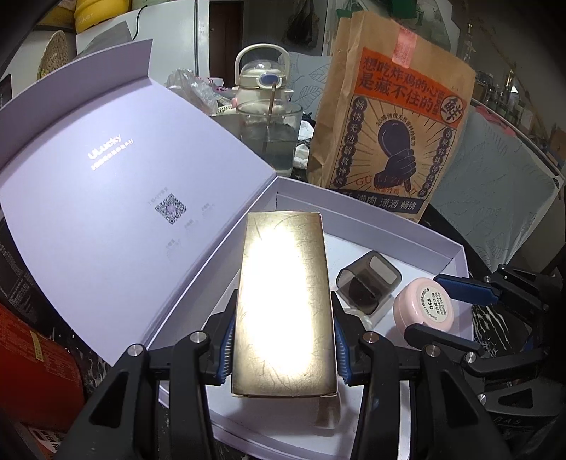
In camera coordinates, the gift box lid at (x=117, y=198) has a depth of 120 millimetres.
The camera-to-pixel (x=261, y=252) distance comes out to 109 millimetres.
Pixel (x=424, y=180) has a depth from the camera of 206 millimetres.
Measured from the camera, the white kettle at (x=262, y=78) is 262 millimetres away.
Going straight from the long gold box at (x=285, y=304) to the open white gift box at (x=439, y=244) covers 190 millimetres.
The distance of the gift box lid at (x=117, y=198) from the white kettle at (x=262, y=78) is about 272 millimetres.
